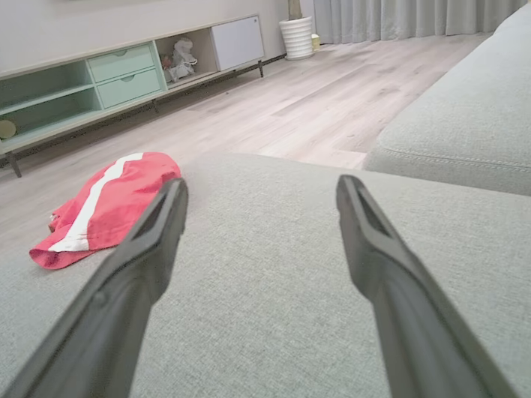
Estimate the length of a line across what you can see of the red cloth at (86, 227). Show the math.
Real size ≈ 20.5 cm
Edges: (44, 267), (165, 155)
Size in pixels = √((165 − 44)² + (267 − 155)²) = 165 px
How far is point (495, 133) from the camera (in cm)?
52.4
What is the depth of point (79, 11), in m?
2.25
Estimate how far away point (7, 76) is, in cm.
174.3
